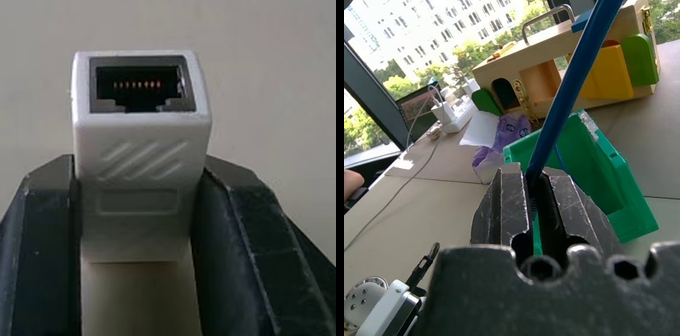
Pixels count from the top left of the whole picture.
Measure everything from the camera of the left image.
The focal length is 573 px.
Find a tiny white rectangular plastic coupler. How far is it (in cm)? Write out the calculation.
Pixel: (138, 144)
Endpoints: (76, 158), (207, 154)
Size in the image = sqrt((207 - 76)^2 + (158 - 154)^2) = 131 px
Real size: about 2.0 cm
Distance from the camera = focal length * real size / size in the image = 573 * 2.0 / 131 = 8.7 cm
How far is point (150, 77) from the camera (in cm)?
9.1
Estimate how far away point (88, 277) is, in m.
0.104
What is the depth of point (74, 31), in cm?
16.6
